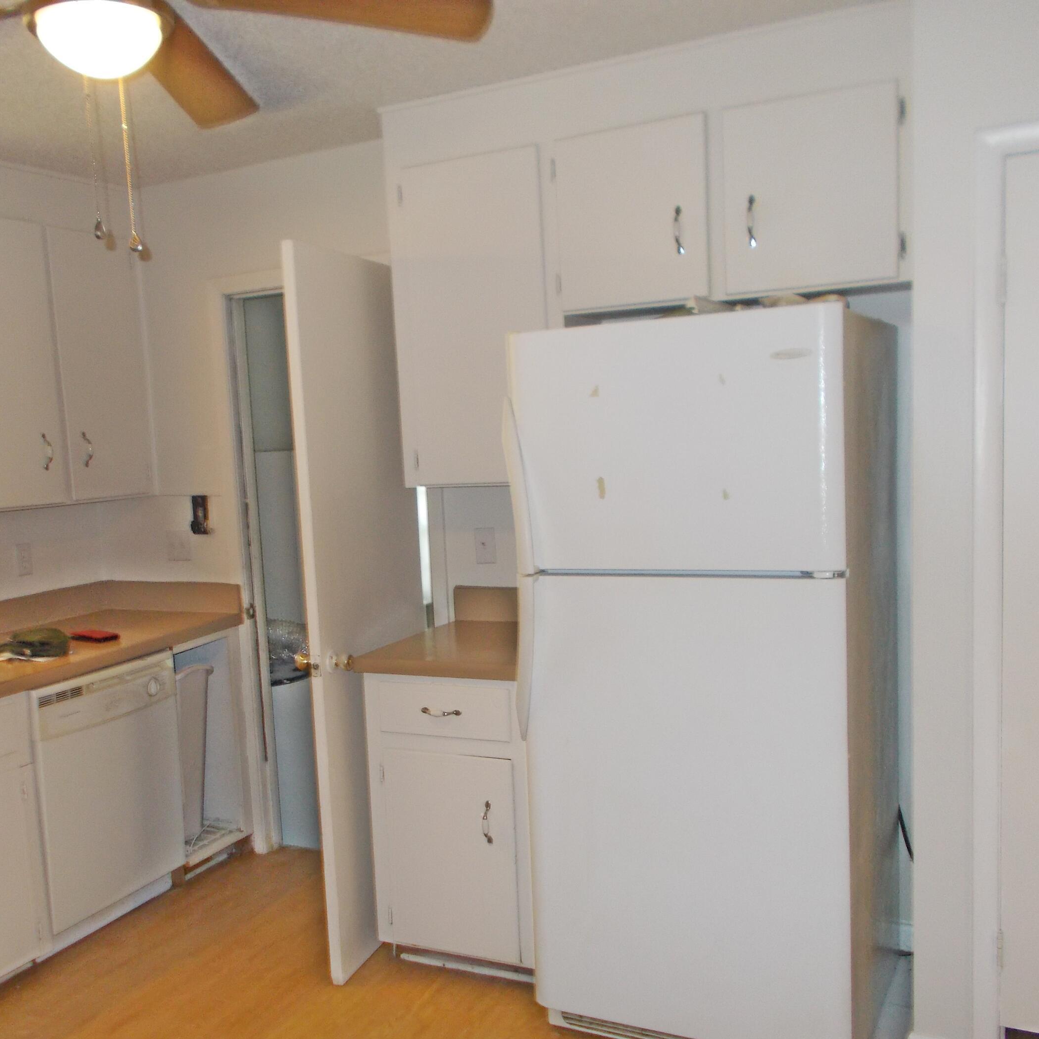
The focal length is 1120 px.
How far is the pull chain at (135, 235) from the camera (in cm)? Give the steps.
Opposite edges: (118, 80), (140, 257)
Physical size ≈ 29.6 cm
Apparent size = sqrt((140 - 118)^2 + (257 - 80)^2) = 178 px
Distance from the camera = focal length * physical size / apparent size = 1120 * 29.6 / 178 = 186.2 cm
